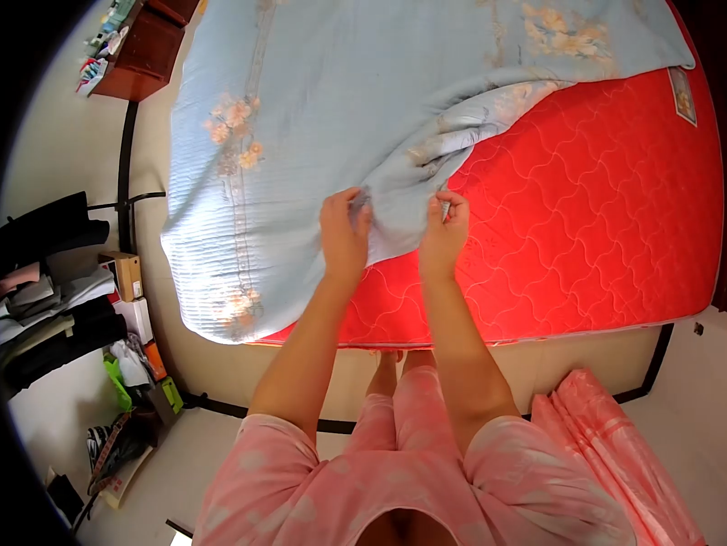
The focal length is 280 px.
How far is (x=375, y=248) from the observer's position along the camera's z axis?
50.6 centimetres

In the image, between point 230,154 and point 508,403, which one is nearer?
point 508,403

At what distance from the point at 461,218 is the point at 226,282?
2.290 ft

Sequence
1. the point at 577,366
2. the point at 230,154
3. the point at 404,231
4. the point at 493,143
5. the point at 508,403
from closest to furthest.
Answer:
the point at 508,403 → the point at 404,231 → the point at 493,143 → the point at 230,154 → the point at 577,366

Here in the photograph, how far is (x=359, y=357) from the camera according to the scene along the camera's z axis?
1.265m

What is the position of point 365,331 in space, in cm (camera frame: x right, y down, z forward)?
(0.5, 15.8, 74.4)

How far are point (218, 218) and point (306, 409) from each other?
620mm

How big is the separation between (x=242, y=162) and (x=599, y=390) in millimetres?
1615

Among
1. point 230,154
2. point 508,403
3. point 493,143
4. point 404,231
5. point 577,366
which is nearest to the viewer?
point 508,403

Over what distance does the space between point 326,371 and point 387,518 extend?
0.710ft

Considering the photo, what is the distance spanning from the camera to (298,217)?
0.694 m

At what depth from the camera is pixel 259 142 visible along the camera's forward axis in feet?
2.110

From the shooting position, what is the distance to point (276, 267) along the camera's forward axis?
740 mm

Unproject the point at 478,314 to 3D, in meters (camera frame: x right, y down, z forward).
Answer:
(0.299, 0.110, 0.682)

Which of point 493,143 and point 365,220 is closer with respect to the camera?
point 365,220

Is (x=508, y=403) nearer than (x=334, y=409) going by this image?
Yes

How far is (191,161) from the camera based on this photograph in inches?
27.78

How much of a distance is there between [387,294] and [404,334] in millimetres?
124

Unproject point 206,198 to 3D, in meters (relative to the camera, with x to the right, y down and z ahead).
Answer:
(-0.464, -0.211, 0.695)

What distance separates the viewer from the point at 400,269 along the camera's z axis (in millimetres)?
680

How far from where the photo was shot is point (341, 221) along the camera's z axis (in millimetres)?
395

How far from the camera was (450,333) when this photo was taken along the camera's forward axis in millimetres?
344

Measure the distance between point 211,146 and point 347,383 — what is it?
116.0cm
